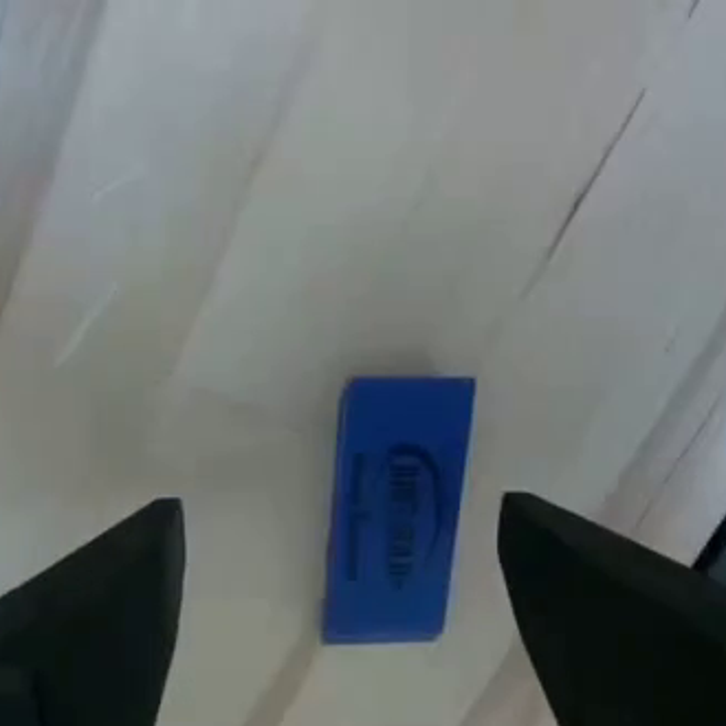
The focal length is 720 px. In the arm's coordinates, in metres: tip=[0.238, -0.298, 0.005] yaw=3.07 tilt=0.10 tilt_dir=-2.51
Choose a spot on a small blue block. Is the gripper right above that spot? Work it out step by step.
Small blue block: pixel (399, 511)
Spot straight below the gripper: (332, 509)
Gap right in the picture ≈ 0.010 m
Gap up in the picture ≈ 0.000 m
Picture right, in the arm's axes = (cos(yaw), sin(yaw)) = (cos(3.07), sin(3.07)) = (-0.997, 0.072)
Picture up, in the arm's axes = (-sin(yaw), cos(yaw)) = (-0.072, -0.997)
Move = gap right · picture right + gap up · picture up = 0.010 · (-0.997, 0.072) + 0.000 · (-0.072, -0.997) = (-0.010, 0.001) m
Goal = tip + move = (0.238, -0.298) + (-0.010, 0.001) = (0.228, -0.297) m
Distance to move = √((-0.010)² + 0.001²) = 0.010 m
Lined up (within 0.02 m)? 0.010 < 0.02, so yes
